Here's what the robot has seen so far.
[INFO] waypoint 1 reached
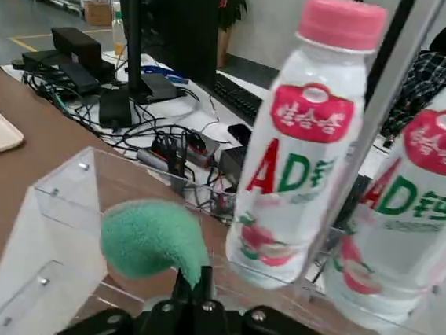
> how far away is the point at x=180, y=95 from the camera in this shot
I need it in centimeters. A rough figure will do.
That's 100cm.
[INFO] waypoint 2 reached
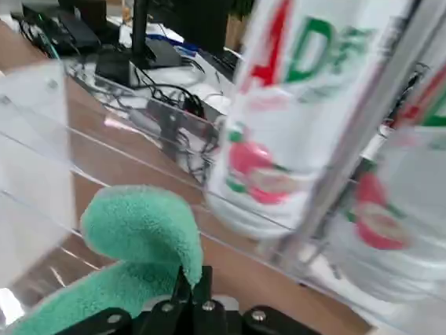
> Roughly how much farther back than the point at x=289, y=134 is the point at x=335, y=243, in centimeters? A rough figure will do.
Roughly 4cm farther from the camera.
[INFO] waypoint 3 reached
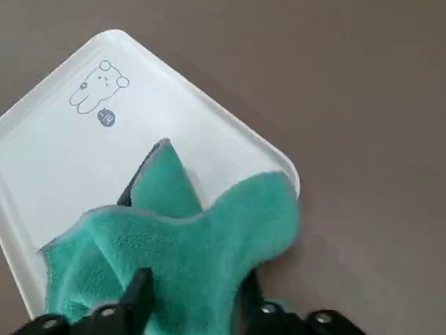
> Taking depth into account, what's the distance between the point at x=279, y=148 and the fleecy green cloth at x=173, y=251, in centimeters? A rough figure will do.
It comes to 13cm.
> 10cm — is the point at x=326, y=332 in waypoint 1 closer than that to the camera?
Nope
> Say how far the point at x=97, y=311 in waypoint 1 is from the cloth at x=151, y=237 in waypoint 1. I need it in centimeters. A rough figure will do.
Estimated: 32cm.
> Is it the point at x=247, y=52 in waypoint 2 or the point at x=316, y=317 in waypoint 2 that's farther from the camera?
The more distant is the point at x=316, y=317 in waypoint 2.
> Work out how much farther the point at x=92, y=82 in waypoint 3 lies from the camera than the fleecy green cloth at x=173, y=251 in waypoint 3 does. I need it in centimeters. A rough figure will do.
Roughly 18cm.
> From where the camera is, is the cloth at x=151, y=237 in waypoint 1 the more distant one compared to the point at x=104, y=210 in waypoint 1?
Nope
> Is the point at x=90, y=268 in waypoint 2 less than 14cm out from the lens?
Nope
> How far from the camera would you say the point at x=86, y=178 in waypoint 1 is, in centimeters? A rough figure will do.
It's 31cm away.
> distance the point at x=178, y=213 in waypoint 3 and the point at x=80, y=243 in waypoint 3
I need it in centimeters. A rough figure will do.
It's about 6cm.
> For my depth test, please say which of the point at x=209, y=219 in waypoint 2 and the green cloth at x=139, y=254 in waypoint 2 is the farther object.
The point at x=209, y=219 in waypoint 2, by depth.
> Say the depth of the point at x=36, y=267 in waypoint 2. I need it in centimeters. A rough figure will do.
It's about 33cm away.
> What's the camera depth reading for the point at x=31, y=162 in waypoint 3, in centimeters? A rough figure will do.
Depth: 31cm.
